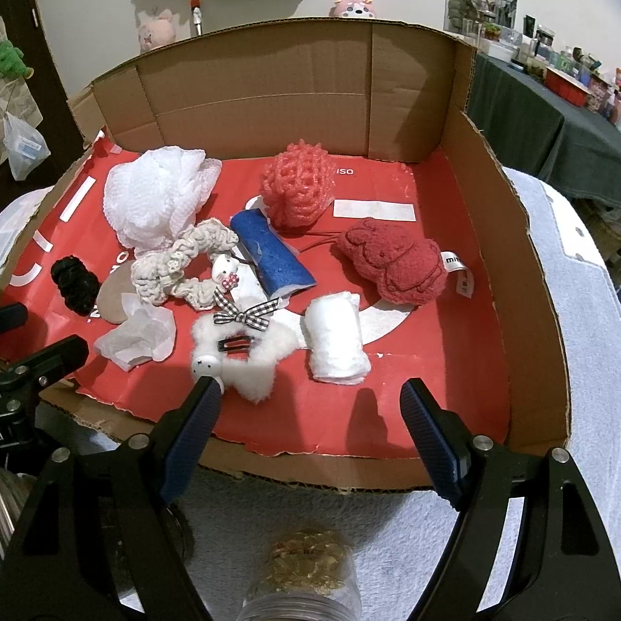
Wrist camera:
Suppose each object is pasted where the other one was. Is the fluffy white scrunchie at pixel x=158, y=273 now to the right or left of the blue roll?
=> right
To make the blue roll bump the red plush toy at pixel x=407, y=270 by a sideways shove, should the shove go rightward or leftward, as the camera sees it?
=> rightward
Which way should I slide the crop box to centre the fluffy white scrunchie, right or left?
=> left
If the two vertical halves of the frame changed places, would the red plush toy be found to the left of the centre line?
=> yes
